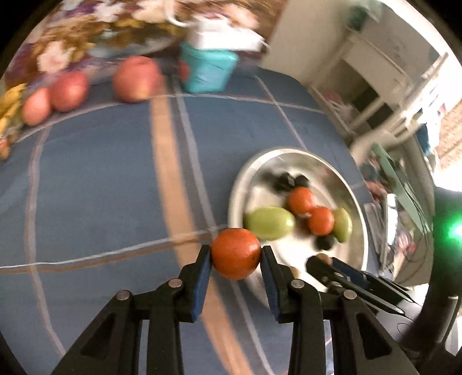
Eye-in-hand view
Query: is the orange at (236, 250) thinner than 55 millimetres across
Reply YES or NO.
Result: YES
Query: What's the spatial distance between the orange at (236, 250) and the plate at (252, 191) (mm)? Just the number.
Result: 121
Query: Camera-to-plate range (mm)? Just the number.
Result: 216
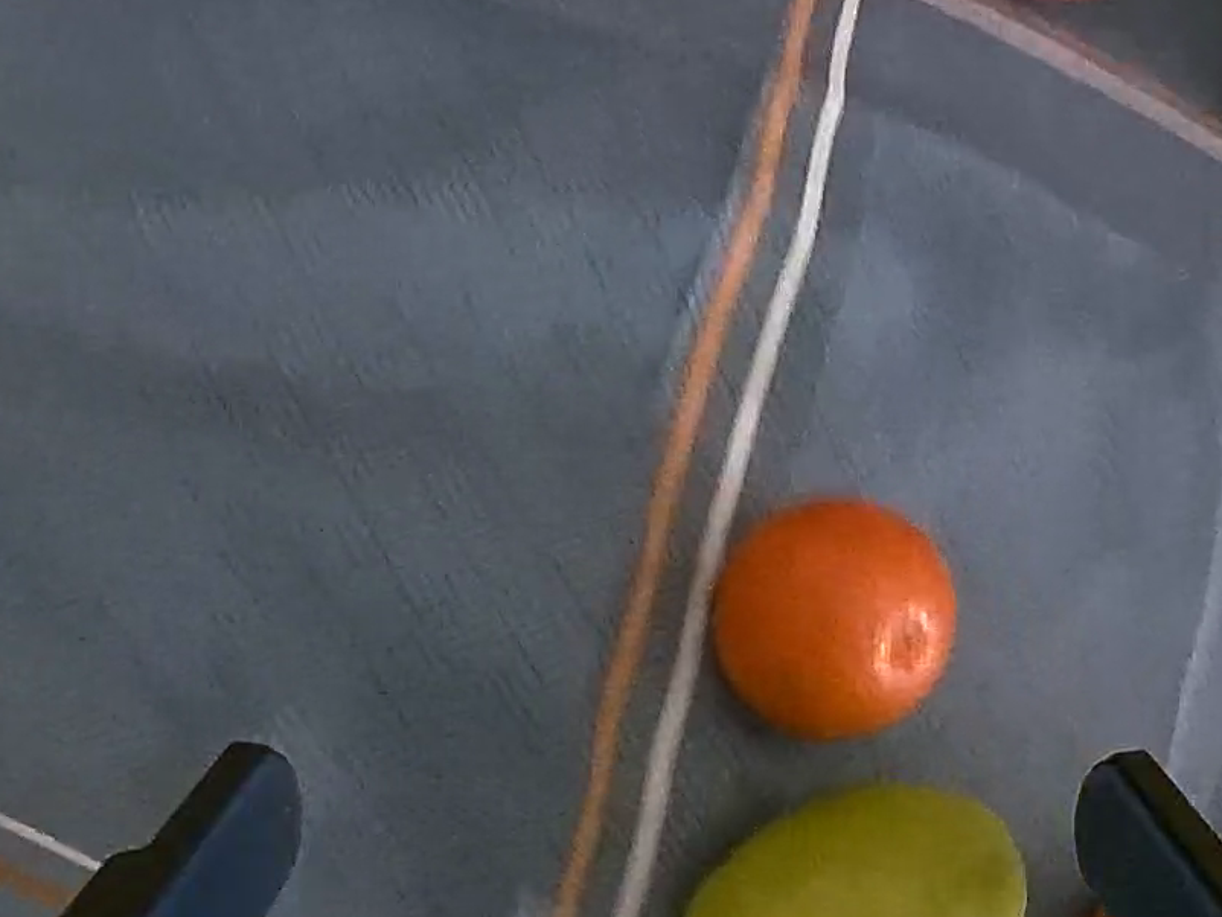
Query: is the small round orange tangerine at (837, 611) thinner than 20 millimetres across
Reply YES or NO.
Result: NO
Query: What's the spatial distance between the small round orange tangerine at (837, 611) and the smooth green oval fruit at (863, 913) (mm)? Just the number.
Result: 41
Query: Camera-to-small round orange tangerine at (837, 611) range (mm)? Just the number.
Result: 126
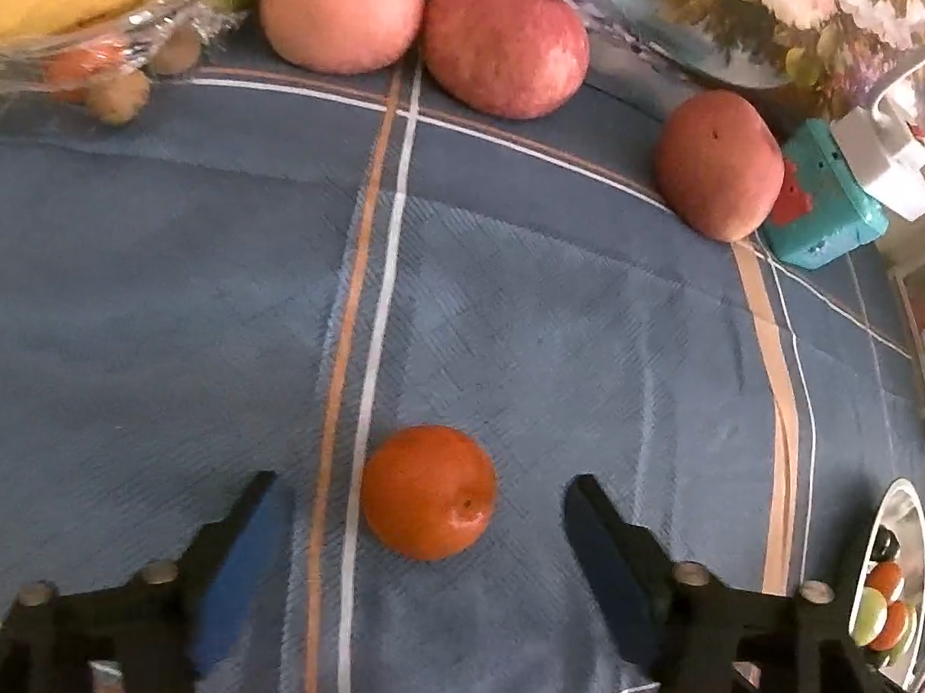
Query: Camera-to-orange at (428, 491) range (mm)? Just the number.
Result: 110
